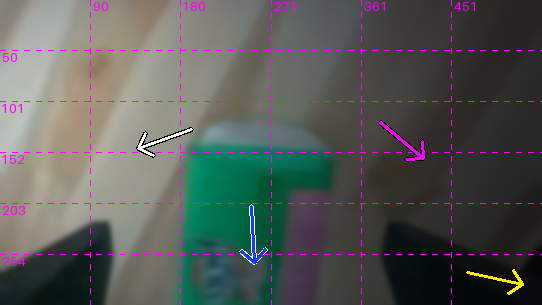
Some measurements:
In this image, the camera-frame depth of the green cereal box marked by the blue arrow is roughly 13.3 centimetres.
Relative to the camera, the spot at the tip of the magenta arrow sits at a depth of 25.9 centimetres.
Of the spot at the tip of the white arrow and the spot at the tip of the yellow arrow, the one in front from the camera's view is the spot at the tip of the yellow arrow.
